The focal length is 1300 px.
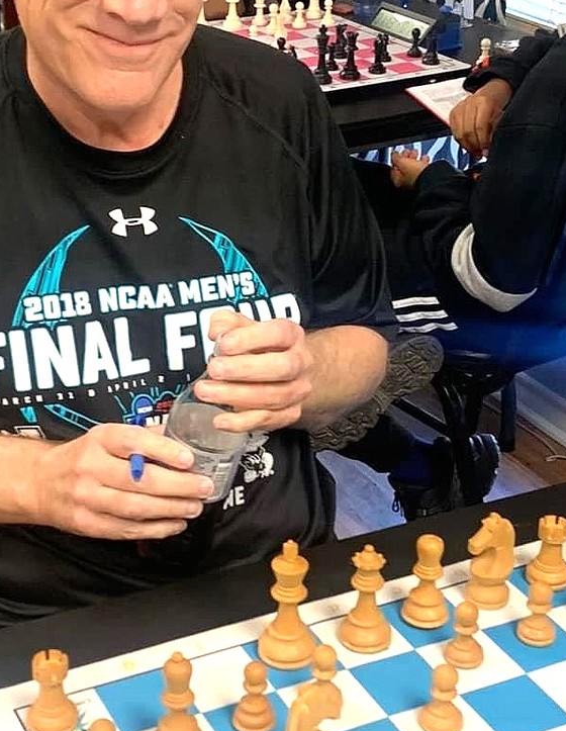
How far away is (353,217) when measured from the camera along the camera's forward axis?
58.6 inches

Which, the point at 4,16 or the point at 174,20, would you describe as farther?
the point at 4,16

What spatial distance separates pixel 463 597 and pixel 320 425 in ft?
1.17

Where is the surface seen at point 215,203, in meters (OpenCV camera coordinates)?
(-0.07, -0.16, 1.37)

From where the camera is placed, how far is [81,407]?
1307 mm

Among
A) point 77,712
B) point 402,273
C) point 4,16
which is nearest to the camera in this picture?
point 77,712

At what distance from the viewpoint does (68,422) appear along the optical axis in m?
1.30

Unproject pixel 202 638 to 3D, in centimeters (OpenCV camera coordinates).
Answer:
(-7, 23, 108)

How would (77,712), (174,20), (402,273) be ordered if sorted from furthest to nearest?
(402,273) → (174,20) → (77,712)

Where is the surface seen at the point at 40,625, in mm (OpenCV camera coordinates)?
(-204, 219, 1089)

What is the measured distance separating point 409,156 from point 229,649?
2.07 metres

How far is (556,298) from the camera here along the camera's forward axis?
2.34 m

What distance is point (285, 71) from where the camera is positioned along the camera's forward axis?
147cm

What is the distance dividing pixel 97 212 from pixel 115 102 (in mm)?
116

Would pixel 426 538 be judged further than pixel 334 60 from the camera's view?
No

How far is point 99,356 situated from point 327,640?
15.6 inches

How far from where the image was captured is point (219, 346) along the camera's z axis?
110 centimetres

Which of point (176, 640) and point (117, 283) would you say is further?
point (117, 283)

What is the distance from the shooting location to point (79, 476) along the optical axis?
3.68ft

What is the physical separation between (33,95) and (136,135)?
11 cm

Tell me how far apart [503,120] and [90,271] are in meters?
1.15

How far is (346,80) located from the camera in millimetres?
2958

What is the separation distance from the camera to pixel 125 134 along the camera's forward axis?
133cm
